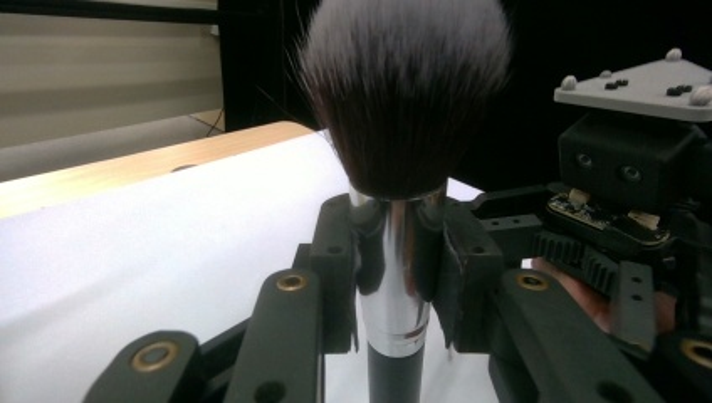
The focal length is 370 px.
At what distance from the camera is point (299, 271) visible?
7.5cm

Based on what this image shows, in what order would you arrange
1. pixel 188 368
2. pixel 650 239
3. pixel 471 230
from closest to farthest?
pixel 188 368, pixel 471 230, pixel 650 239

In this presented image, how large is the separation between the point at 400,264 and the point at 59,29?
152.1 cm

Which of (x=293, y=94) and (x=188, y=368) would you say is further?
(x=293, y=94)

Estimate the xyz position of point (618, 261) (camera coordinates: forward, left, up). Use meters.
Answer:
(0.145, -0.105, -0.024)

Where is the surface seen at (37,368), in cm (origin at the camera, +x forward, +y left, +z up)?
(20.0, 17.6, -9.2)

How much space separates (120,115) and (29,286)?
1.410 meters

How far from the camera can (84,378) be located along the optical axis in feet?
0.656

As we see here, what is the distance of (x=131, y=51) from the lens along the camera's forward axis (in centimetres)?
133.7

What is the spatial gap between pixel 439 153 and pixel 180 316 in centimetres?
23.5

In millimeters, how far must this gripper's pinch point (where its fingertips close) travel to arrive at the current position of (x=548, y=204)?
105

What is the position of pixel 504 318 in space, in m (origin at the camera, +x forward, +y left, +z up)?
(0.067, -0.027, -0.022)

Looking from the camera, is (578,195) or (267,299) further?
(578,195)

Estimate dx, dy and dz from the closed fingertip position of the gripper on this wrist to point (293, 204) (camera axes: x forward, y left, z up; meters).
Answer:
(0.277, 0.078, 0.005)

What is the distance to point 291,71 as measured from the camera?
1374 millimetres

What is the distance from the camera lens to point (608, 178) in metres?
0.154

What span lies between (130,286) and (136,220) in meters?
0.081

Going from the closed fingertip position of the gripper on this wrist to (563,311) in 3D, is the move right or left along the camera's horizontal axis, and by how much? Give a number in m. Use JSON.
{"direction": "right", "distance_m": 0.026}

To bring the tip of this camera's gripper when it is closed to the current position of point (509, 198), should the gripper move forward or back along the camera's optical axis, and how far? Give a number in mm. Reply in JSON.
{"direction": "forward", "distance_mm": 75}

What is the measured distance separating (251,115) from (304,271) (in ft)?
4.691

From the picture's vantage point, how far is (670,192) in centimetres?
13.9

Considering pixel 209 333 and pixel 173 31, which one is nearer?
pixel 209 333

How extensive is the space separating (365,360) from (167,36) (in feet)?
5.192

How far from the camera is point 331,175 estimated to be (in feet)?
1.516

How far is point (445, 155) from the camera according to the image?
0.075 m

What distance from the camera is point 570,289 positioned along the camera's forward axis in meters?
0.166

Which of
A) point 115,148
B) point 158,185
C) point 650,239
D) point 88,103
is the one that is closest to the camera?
point 650,239
